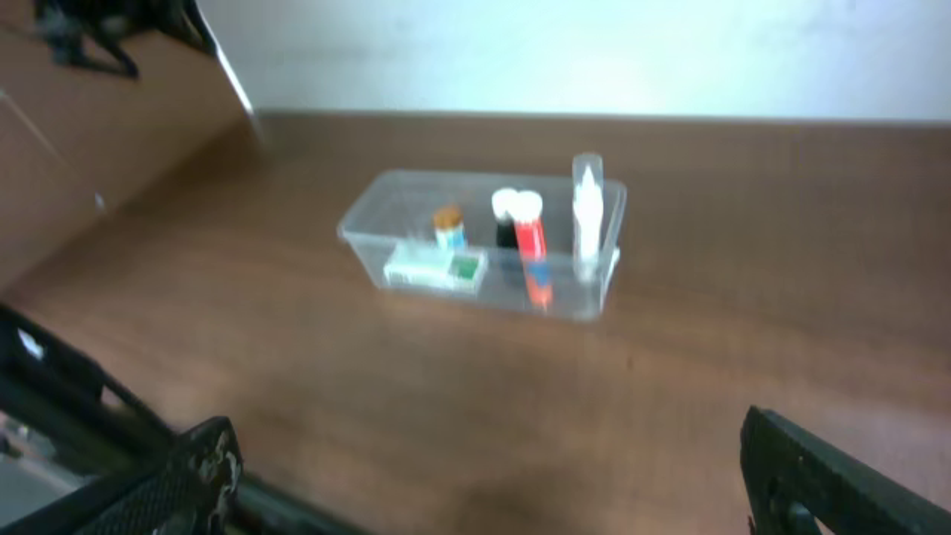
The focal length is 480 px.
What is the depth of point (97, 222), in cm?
95.4
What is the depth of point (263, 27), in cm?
102.5
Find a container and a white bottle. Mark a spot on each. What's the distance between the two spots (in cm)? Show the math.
Container: pixel (388, 220), depth: about 65.2 cm
White bottle: pixel (589, 176), depth: about 48.9 cm
Offset in the image plane: about 23.3 cm
Depth offset = 65.2 - 48.9 = 16.3 cm
Distance = sqrt(offset in the image plane^2 + depth offset^2) = sqrt(23.3^2 + 16.3^2) = 28.4 cm
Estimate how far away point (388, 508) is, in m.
0.425
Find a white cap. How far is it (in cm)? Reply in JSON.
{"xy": [507, 198], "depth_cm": 52.3}
